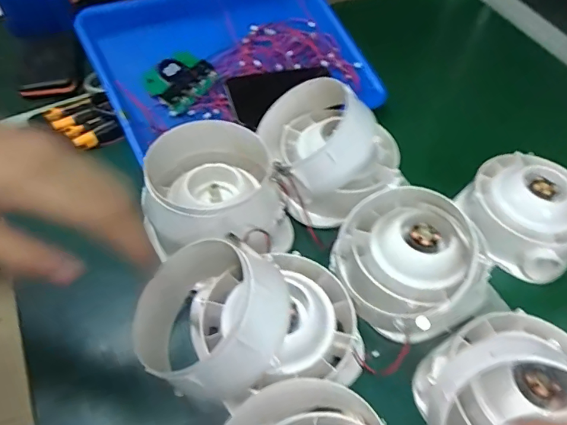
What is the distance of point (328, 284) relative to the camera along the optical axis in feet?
1.29

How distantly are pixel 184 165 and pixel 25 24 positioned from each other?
417mm

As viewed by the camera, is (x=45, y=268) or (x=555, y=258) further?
(x=555, y=258)

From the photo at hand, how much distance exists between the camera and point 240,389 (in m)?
0.33

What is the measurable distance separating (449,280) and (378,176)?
136 mm

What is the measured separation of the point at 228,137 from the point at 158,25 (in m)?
0.24

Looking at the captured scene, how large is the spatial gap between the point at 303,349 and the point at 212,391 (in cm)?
7.5

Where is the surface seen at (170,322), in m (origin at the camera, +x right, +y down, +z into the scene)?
(-0.101, 0.099, 0.393)

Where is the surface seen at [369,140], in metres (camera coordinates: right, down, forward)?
(0.084, -0.069, 0.438)

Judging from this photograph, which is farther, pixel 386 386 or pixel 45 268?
pixel 386 386

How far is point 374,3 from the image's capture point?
2.748 feet

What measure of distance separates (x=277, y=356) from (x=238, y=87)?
37.4 cm

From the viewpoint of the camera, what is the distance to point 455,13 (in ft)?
2.88

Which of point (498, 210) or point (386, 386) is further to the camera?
point (498, 210)

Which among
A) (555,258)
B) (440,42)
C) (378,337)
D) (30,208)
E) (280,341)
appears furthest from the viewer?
(440,42)

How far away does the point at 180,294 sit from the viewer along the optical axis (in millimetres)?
392

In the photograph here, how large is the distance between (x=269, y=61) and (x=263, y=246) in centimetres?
30.1

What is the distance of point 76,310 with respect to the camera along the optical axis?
34.9 centimetres

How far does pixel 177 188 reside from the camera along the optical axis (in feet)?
1.46

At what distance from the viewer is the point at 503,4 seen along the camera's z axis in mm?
849

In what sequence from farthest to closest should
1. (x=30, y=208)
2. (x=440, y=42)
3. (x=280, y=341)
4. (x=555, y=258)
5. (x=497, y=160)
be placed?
1. (x=440, y=42)
2. (x=497, y=160)
3. (x=555, y=258)
4. (x=280, y=341)
5. (x=30, y=208)

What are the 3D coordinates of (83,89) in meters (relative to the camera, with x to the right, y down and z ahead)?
(-0.247, -0.150, 0.569)

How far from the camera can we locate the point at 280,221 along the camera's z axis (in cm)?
44.5
